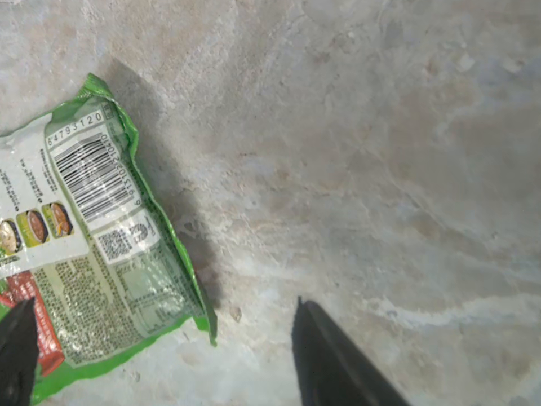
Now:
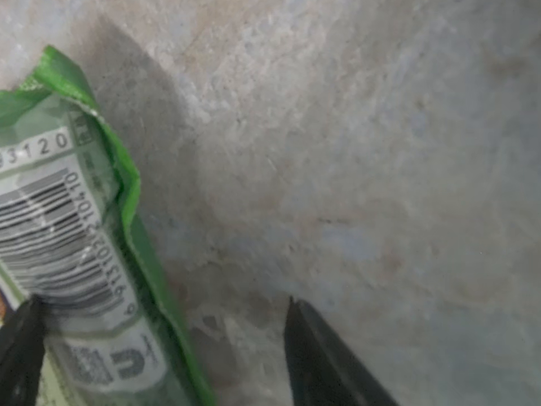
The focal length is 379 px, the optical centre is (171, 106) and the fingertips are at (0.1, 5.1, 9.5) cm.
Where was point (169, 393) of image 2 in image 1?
[163, 252]
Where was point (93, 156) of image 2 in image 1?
[114, 125]
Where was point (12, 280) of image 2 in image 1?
[73, 201]
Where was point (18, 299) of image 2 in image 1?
[76, 216]
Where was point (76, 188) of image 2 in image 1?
[106, 141]
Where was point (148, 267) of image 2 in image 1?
[147, 186]
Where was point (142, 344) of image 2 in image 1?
[145, 222]
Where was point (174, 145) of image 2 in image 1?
[158, 123]
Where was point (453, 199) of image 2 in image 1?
[308, 132]
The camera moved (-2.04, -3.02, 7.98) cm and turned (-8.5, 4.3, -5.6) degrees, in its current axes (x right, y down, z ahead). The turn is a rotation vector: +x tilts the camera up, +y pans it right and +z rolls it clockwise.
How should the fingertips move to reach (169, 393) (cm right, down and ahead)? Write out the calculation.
In image 1: (163, 252)
Lens distortion: small
Without the rotation = (163, 252) rotated by (8.5, -4.3, 5.6) degrees = (124, 188)
Shift in y = 188 - 393 = -205 px
Pixels from centre = 188 - 106 = 82 px
Depth = (focal length * move down - pixels from centre * move ahead) / shift = (379 * (-3.02) - 82 * 7.98) / (-205) = (-1144.58 - 654.36) / (-205) = -1798.94 / (-205) = 8.8 cm
Right of the camera: about 0.0 cm
Down from the camera: about 6.2 cm
From the fingertips = (right, down, depth) - fingertips = (0.0, 6.2, 8.8) - (0.1, 5.1, 9.5) = (-0.1, 1.1, -0.7) cm
Between the fingers? yes
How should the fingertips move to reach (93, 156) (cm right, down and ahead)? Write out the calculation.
In image 1: (114, 125)
Lens distortion: small
Without the rotation = (114, 125) rotated by (8.5, -4.3, 5.6) degrees = (85, 61)
Shift in y = 61 - 156 = -95 px
Pixels from centre = 61 - 106 = -45 px
Depth = (focal length * move down - pixels from centre * move ahead) / shift = (379 * (-3.02) - (-45) * 7.98) / (-95) = (-1144.58 - (-359.1)) / (-95) = -785.48 / (-95) = 8.3 cm
Right of the camera = (x - centre x) * depth / focal length = (93 - 171) * 8.3 / 379 = -1.7 cm
Down from the camera = (y - centre y) * depth / focal length = (156 - 106) * 8.3 / 379 = 1.1 cm
From the fingertips = (right, down, depth) - fingertips = (-1.7, 1.1, 8.3) - (0.1, 5.1, 9.5) = (-1.8, -4.0, -1.2) cm
Between the fingers? no
